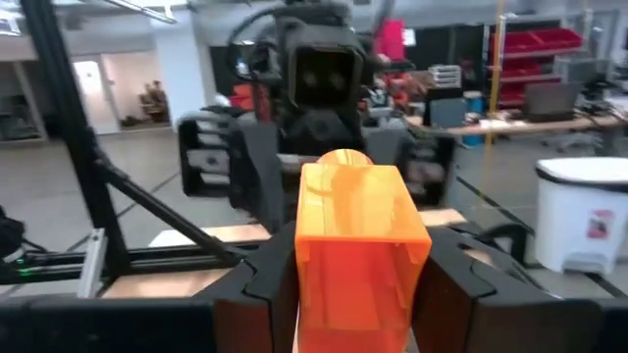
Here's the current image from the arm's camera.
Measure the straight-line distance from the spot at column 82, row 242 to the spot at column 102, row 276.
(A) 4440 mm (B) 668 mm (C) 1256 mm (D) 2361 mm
D
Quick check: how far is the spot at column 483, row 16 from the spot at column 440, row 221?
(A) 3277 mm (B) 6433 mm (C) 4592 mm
C
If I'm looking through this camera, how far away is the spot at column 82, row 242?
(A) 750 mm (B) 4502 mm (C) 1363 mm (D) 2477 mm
D
